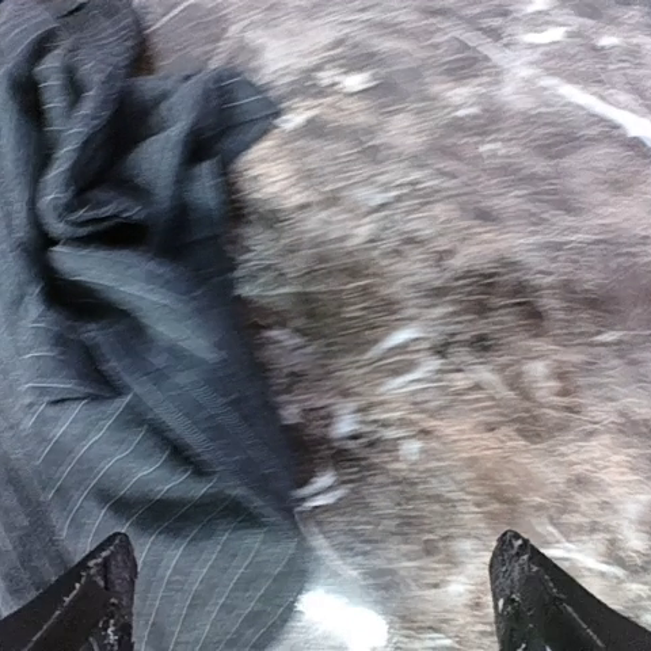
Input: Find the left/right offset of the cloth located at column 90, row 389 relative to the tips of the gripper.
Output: 97 mm to the left
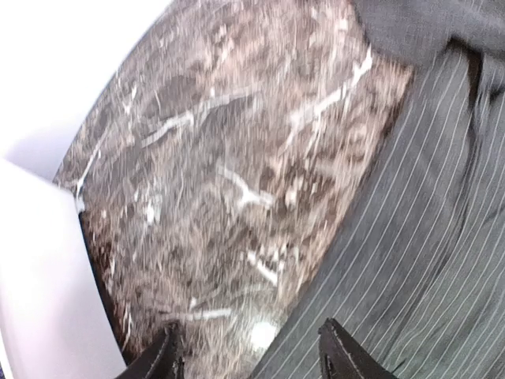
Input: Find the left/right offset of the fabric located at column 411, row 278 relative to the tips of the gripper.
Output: 133 mm to the right
